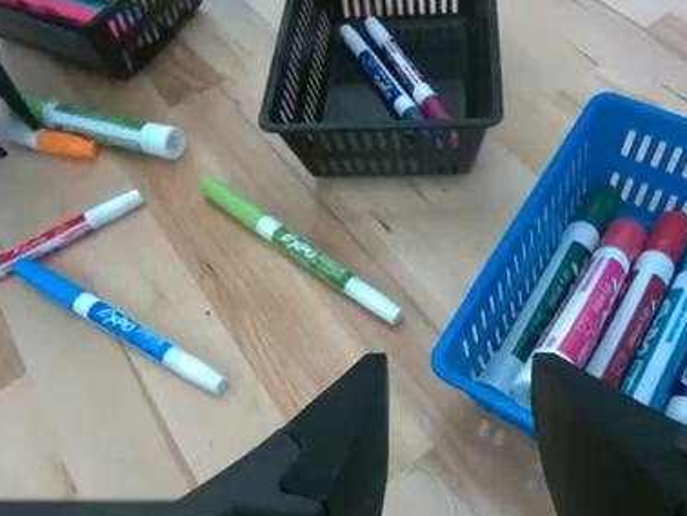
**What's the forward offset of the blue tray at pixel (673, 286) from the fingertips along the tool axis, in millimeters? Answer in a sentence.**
The forward offset of the blue tray at pixel (673, 286) from the gripper's fingertips along the gripper's pointing direction is 142mm.

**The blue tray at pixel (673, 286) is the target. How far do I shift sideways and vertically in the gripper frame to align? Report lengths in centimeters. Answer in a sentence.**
In the gripper's own frame, pointing the fingers straight at the blue tray at pixel (673, 286) calls for a shift of 10.6cm to the right and 3.9cm down.

